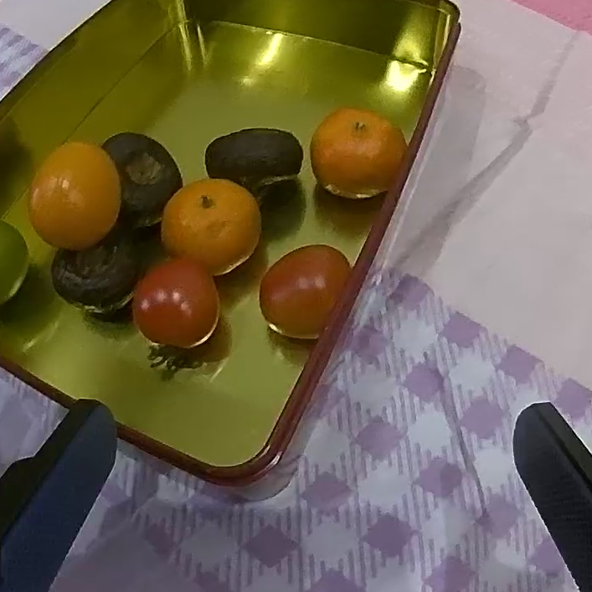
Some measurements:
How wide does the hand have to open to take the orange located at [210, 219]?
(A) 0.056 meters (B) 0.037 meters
(B) 0.037 meters
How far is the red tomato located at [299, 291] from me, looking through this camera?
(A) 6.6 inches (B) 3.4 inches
(A) 6.6 inches
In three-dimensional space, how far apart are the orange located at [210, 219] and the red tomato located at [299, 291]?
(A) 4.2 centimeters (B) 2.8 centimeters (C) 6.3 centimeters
(A) 4.2 centimeters
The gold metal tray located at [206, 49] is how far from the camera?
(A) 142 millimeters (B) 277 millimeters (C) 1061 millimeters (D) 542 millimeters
(B) 277 millimeters
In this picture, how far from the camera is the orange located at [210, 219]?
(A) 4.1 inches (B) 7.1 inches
(B) 7.1 inches
